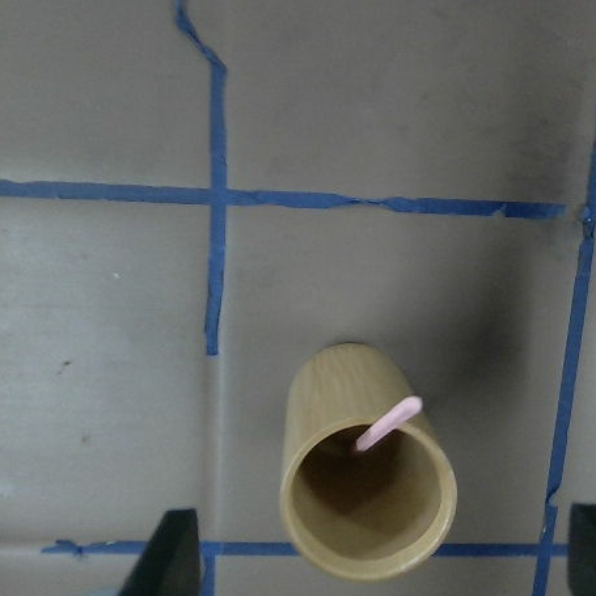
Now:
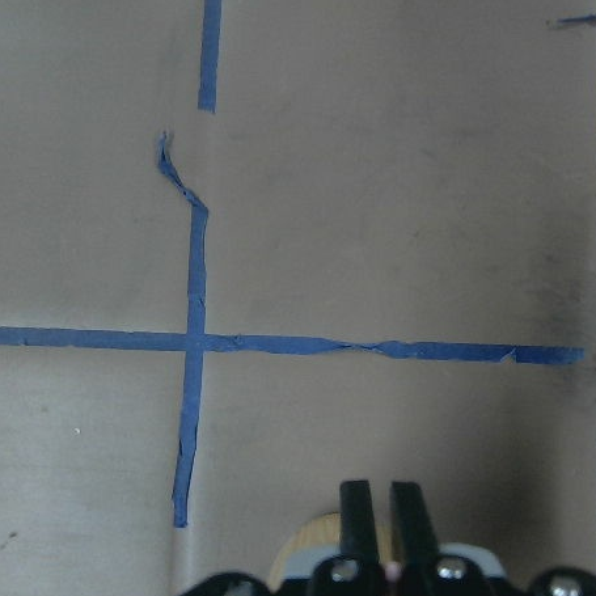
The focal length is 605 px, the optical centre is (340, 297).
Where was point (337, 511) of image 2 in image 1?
[347, 341]
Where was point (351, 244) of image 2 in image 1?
[363, 104]
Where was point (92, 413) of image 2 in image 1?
[128, 260]
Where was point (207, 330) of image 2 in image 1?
[229, 186]
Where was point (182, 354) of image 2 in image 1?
[207, 207]
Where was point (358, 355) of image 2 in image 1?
[366, 210]
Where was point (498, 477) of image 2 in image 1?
[482, 314]
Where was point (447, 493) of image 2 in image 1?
[439, 327]
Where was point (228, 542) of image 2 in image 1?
[254, 367]
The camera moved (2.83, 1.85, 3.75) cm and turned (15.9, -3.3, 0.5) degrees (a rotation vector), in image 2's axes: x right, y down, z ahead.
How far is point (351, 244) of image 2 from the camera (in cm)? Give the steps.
Same point in image 1: (363, 104)
Lens distortion: small
Corrected for the turn = (363, 104) rotated by (-15.9, 3.3, -0.5) degrees = (395, 277)
Disparity in x = 395 - 351 = 44 px
Pixels from centre = 395 - 340 = 55 px
Depth = (focal length * move right - pixels from centre * move ahead) / disparity = (605 * 2.83 - 55 * 3.75) / 44 = (1712.15 - 206.25) / 44 = 1505.9 / 44 = 34.2 cm
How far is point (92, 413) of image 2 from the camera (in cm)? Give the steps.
Same point in image 1: (128, 260)
Lens distortion: small
Corrected for the turn = (128, 260) rotated by (-15.9, 3.3, -0.5) degrees = (163, 431)
Disparity in x = 163 - 92 = 71 px
Pixels from centre = 163 - 340 = -177 px
Depth = (focal length * move right - pixels from centre * move ahead) / disparity = (605 * 2.83 - (-177) * 3.75) / 71 = (1712.15 - (-663.75)) / 71 = 2375.9 / 71 = 33.5 cm
